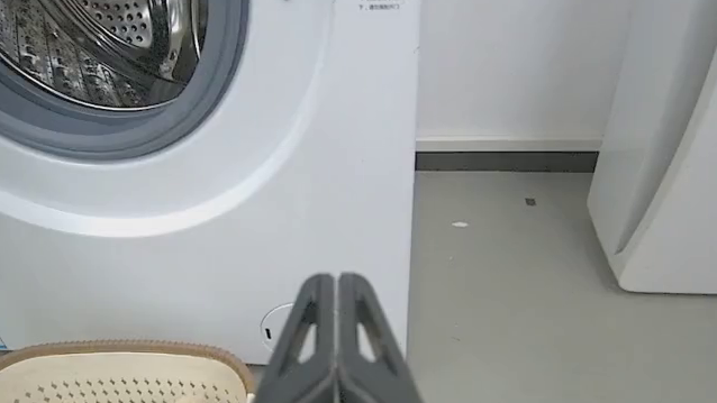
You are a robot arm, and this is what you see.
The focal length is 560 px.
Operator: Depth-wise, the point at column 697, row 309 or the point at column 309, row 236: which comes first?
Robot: The point at column 309, row 236.
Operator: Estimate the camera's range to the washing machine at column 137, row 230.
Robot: 55.6 centimetres.
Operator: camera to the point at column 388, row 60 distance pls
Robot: 43.7 centimetres.
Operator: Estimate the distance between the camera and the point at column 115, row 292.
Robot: 60.6 centimetres.
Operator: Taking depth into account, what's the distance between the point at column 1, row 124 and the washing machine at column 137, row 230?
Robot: 16.0 centimetres.
